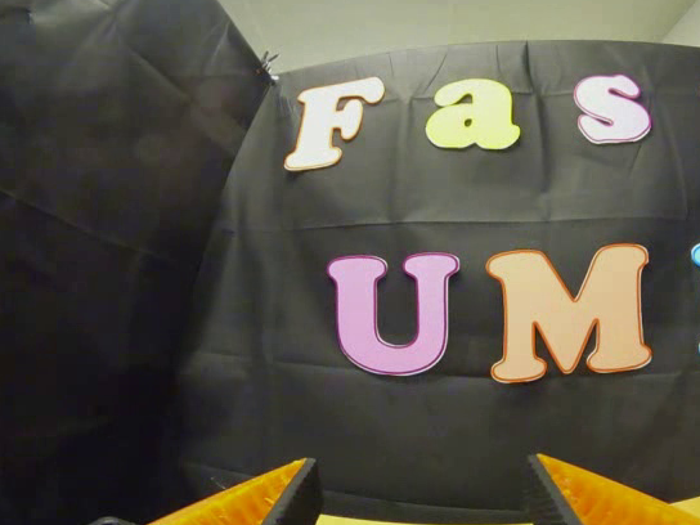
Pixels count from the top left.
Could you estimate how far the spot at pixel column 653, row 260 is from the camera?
About 646 millimetres

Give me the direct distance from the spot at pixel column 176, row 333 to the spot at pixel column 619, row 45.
About 1434 millimetres

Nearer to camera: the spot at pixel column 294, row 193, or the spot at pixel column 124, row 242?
The spot at pixel column 124, row 242

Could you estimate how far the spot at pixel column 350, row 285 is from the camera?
About 908 millimetres

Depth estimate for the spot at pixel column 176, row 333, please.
About 922 millimetres

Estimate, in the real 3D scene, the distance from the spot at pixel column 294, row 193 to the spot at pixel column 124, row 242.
About 486 millimetres

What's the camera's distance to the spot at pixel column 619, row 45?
About 780 millimetres

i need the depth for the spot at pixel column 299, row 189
About 1063 millimetres

